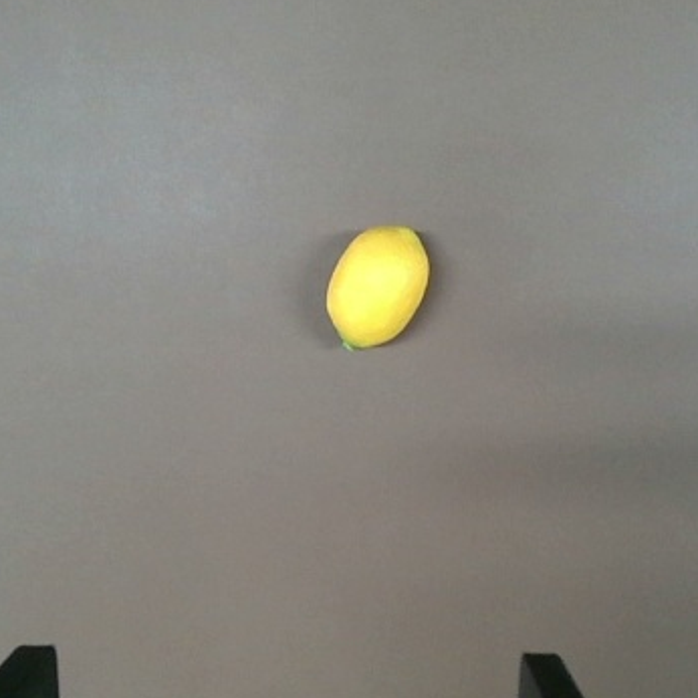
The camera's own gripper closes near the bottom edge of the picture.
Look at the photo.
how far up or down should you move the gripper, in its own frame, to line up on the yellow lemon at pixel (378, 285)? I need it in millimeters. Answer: 104 up
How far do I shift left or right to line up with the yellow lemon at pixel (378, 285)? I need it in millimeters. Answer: 36 right
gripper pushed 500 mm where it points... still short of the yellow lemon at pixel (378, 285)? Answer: No.
